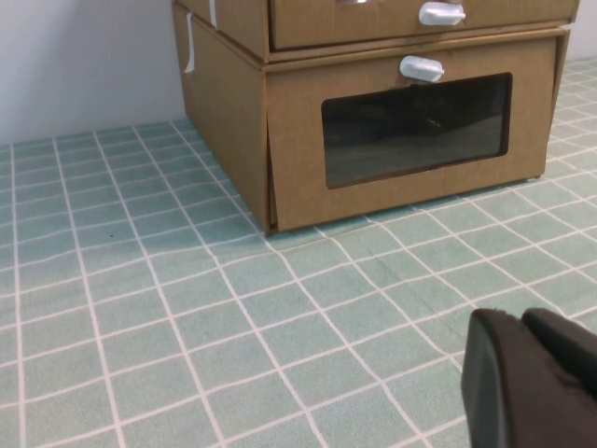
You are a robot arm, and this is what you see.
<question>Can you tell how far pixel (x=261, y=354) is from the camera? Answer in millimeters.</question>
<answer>Around 344 millimetres.</answer>
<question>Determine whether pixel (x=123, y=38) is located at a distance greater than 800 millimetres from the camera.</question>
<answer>No.</answer>
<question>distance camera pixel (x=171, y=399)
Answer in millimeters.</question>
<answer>Around 315 millimetres.</answer>
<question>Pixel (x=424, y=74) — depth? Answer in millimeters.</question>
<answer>Around 447 millimetres.</answer>
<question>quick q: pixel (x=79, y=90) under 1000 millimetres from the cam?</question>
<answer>Yes.</answer>
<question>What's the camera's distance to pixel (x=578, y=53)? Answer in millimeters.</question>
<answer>Around 929 millimetres.</answer>
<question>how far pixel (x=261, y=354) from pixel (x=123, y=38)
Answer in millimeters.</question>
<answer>Around 442 millimetres.</answer>
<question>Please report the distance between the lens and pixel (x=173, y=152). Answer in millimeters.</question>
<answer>Around 615 millimetres.</answer>
